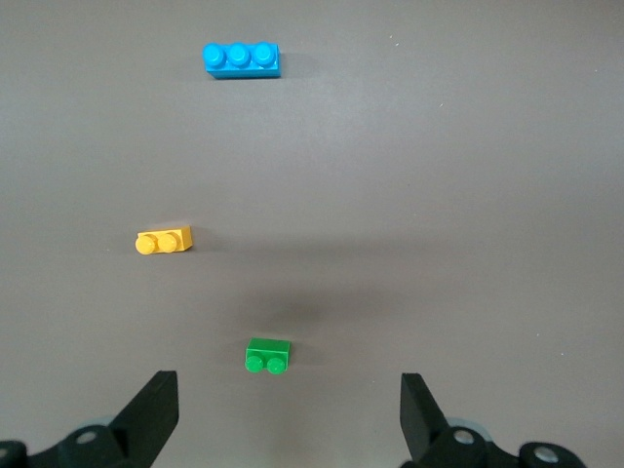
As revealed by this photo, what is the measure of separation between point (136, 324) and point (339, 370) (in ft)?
1.091

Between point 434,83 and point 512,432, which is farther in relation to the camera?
point 512,432

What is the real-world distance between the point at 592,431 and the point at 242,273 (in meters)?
0.633

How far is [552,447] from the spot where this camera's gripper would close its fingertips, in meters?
0.097

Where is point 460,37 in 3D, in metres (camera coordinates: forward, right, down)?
(0.511, 0.199, -0.274)

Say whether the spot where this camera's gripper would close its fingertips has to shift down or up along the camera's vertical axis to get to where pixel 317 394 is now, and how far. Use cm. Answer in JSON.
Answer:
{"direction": "down", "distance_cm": 19.3}

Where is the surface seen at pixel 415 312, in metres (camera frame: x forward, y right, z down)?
(0.587, 0.157, 0.115)

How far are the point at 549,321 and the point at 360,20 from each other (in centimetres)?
52.9

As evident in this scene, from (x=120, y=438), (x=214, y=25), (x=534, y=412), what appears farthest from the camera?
(x=534, y=412)

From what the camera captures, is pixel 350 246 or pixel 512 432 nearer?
pixel 350 246

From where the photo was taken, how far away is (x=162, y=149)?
0.544 meters

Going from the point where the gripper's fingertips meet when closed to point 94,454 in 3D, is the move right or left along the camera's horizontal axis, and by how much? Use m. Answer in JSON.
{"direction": "left", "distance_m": 0.050}

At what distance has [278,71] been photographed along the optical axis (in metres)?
0.501

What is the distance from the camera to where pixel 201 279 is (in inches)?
22.86

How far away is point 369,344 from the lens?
0.598 metres

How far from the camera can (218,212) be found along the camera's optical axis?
1.838 ft

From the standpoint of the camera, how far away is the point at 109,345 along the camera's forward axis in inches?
23.77

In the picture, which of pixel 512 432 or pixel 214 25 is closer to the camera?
pixel 214 25

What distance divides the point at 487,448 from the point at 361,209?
1.539 feet

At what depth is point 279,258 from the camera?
1.880 feet

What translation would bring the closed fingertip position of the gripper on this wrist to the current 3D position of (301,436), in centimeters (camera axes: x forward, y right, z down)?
(46.7, -1.2, 27.1)

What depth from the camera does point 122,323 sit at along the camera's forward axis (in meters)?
0.596

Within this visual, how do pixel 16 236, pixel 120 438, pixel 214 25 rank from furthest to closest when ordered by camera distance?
pixel 16 236 > pixel 214 25 > pixel 120 438

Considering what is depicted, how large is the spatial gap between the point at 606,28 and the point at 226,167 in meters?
0.553

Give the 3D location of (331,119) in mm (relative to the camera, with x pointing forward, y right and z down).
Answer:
(534, 24, -168)

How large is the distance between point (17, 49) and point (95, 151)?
16.5 cm

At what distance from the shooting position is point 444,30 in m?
0.510
